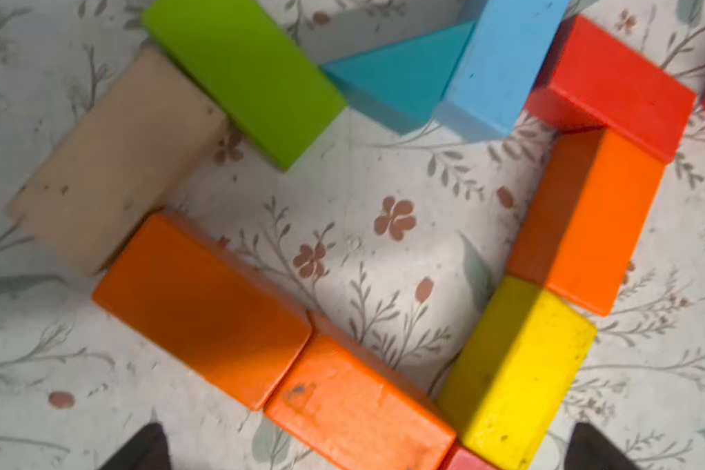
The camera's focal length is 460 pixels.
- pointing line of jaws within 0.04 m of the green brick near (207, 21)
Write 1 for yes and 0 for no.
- 0
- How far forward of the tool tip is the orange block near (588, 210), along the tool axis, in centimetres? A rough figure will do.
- Close to 8 cm.
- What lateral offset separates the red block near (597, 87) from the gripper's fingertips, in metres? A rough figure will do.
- My estimate is 0.08 m right.
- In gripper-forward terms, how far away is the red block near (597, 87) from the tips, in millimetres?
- The red block near (597, 87) is 102 mm ahead.
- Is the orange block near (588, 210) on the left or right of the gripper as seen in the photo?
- Confirmed: right.
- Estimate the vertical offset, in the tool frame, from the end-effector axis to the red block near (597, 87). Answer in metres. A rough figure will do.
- Go 0.04 m up.
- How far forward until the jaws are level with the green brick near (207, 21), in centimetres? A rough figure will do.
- About 8 cm.
